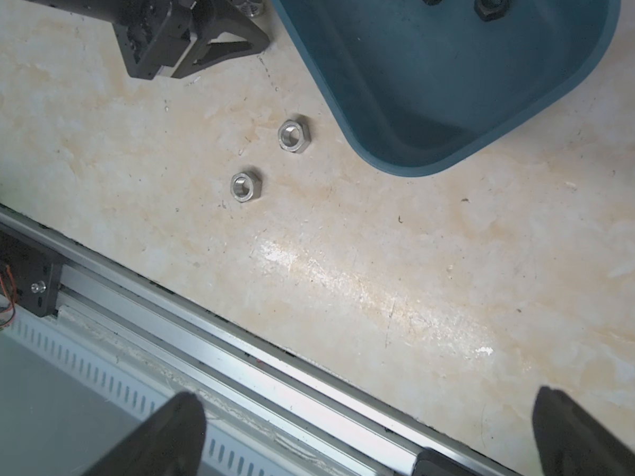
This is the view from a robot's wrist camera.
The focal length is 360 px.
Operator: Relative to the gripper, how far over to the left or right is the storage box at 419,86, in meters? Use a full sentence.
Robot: The left/right gap between the gripper fingers and the storage box at 419,86 measures 0.035 m right.
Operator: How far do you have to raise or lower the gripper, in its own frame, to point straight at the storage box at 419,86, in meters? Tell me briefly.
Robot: The gripper should go 0.036 m up.
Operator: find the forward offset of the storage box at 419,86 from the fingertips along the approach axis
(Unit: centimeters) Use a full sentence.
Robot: The axial distance from the jaws to the storage box at 419,86 is 21.3 cm.
